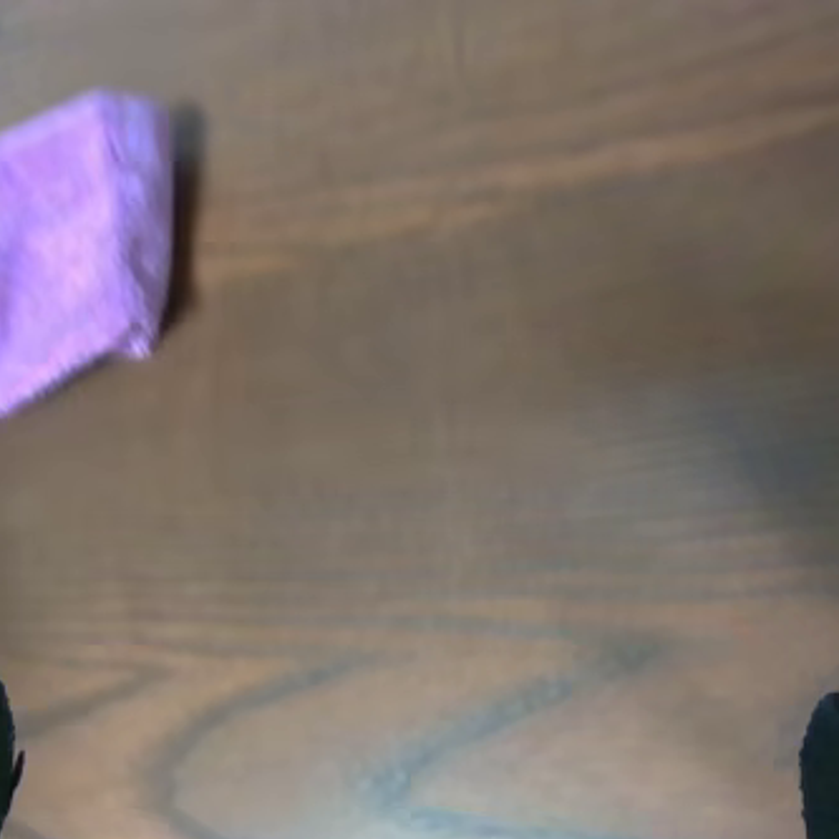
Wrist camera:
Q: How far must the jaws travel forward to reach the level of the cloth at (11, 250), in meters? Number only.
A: 0.324
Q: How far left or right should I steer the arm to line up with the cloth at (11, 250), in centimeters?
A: left 19.1
